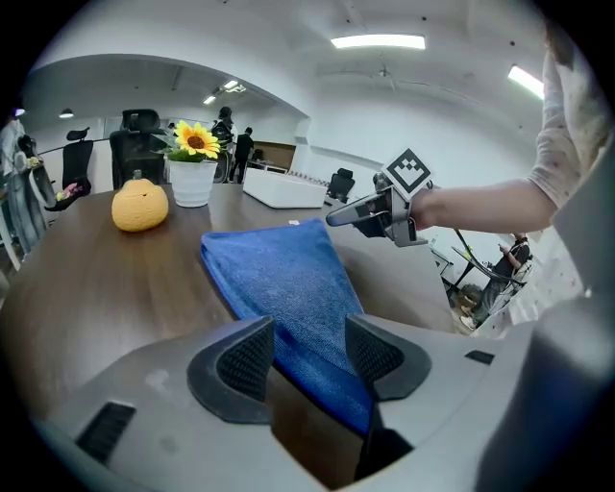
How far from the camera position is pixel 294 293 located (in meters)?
0.15

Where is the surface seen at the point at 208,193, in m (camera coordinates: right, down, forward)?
(-0.238, -0.122, 0.285)

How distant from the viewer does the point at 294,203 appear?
455 millimetres

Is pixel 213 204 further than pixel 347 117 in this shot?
No

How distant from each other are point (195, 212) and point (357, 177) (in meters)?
3.09

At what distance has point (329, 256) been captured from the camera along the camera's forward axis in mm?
245

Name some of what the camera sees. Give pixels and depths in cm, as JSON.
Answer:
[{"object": "potted sunflower", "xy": [191, 162], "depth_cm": 20.7}]

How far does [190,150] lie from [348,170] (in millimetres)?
3112

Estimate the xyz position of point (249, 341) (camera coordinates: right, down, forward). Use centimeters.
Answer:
(-3.1, 4.8, 6.2)

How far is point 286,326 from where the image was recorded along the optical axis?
0.387 feet

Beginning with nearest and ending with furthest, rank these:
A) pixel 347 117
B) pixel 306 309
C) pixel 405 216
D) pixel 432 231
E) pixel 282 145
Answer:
1. pixel 306 309
2. pixel 405 216
3. pixel 432 231
4. pixel 347 117
5. pixel 282 145

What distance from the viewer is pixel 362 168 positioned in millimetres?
2650

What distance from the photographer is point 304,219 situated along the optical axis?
0.40 metres

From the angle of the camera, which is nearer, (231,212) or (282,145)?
(231,212)

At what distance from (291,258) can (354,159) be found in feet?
10.54

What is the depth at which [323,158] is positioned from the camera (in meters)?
3.06

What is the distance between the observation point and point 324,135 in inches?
109.48

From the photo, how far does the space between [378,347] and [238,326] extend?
0.07 m
